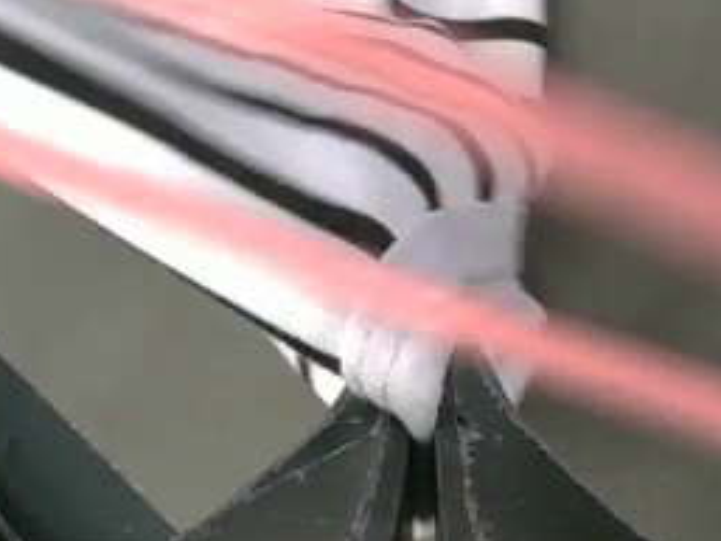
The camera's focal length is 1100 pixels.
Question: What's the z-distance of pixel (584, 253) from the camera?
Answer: 0.237 metres.

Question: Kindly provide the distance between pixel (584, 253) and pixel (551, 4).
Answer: 0.062 metres.

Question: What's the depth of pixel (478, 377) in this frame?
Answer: 0.123 metres.

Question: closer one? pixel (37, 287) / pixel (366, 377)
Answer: Pixel (366, 377).

